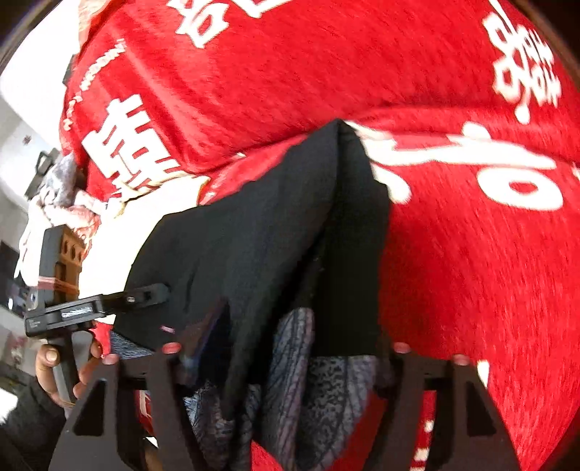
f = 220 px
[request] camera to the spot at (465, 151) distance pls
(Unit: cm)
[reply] 17.5 cm
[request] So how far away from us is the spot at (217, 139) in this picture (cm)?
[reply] 38.0 cm
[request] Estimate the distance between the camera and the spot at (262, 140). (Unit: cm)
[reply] 37.0 cm
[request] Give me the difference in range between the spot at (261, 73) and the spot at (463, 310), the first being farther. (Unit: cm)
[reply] 13.4 cm
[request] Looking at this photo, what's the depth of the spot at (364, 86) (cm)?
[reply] 22.6 cm
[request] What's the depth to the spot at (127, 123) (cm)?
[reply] 39.8 cm
